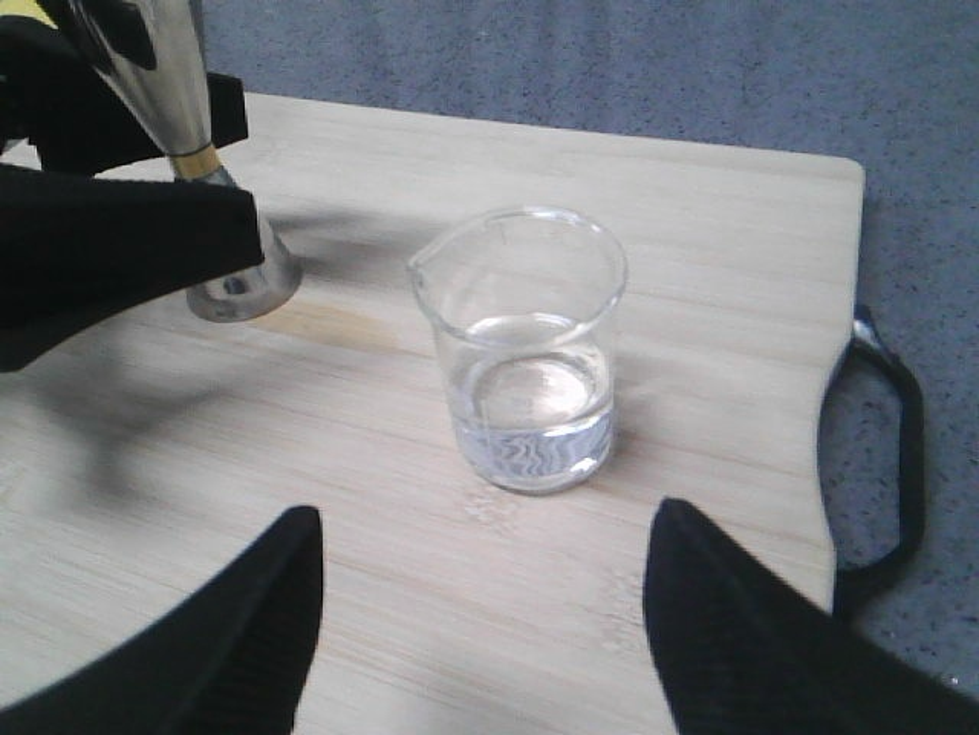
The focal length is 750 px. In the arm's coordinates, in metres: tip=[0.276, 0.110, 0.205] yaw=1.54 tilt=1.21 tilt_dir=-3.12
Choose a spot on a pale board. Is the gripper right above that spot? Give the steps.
Pale board: at (164, 432)
Going straight down, the gripper lands at: (541, 719)
Gap right in the image ~ -0.105 m
Gap up in the image ~ 0.088 m
Image right, in the arm's axes = (cos(yaw), sin(yaw)) = (cos(1.54), sin(1.54)) = (0.031, 1.000)
Image up, in the arm's axes = (-sin(yaw), cos(yaw)) = (-1.000, 0.031)
Move = gap right * image right + gap up * image up = -0.105 * (0.031, 1.000) + 0.088 * (-1.000, 0.031) = (-0.091, -0.102) m
New position = tip + move = (0.276, 0.110) + (-0.091, -0.102) = (0.185, 0.008) m
Distance to move = sqrt((-0.091)**2 + (-0.102)**2) = 0.137 m
Lined up (within 0.02 m)? 0.137 >= 0.02, so no
